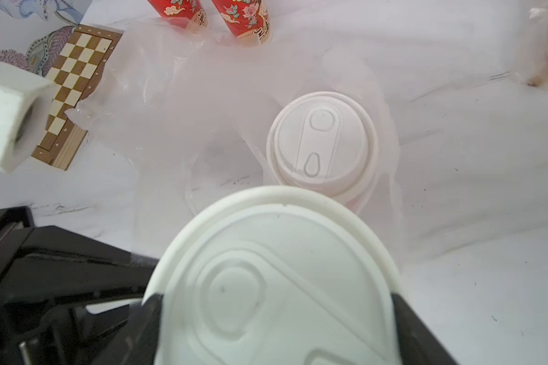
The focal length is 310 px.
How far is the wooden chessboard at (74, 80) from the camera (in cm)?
52.7
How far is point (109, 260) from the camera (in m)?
0.136
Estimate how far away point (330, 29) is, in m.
0.489
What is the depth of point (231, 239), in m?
0.094
